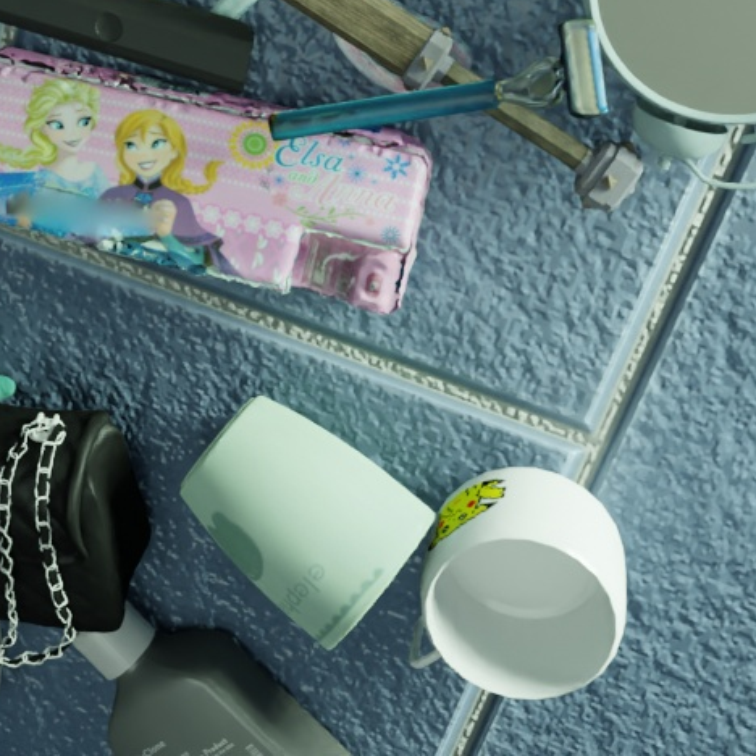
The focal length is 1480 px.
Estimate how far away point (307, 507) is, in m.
0.69
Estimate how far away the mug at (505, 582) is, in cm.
71.0
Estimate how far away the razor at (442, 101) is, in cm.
62.5
